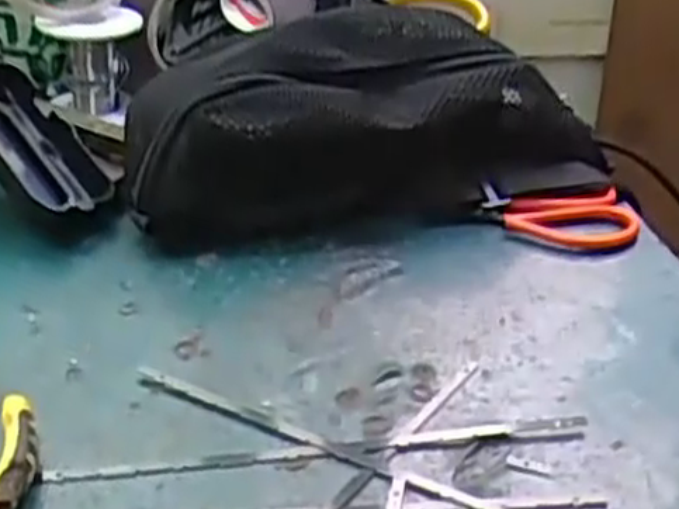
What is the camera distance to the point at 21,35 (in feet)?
2.013

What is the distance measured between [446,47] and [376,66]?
1.46 inches

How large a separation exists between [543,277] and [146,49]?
0.959ft

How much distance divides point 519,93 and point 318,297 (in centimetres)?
15.9

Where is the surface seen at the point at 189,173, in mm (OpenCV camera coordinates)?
(-74, -40, 494)

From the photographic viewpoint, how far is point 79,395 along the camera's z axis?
0.403m

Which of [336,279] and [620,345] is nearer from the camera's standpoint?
[620,345]

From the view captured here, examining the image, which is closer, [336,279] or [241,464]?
[241,464]

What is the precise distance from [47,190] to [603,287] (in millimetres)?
292

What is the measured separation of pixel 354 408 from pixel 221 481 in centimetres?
6.5

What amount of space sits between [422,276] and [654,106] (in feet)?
1.302

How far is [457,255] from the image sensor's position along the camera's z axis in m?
0.505

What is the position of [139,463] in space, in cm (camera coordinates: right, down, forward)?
(-7.5, 7.8, 37.2)

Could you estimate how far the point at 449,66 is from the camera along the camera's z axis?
505mm

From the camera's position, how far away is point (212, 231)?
1.628 feet

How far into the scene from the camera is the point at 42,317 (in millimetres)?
443

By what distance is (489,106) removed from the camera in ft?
1.705

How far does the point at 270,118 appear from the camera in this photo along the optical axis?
492 millimetres

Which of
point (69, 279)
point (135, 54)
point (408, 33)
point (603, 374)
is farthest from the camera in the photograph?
point (135, 54)

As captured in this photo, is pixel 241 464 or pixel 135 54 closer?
pixel 241 464

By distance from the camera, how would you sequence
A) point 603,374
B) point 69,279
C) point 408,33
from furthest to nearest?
1. point 408,33
2. point 69,279
3. point 603,374

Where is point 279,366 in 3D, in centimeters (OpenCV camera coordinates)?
(-2.6, 4.8, 42.5)

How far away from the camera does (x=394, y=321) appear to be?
455 mm
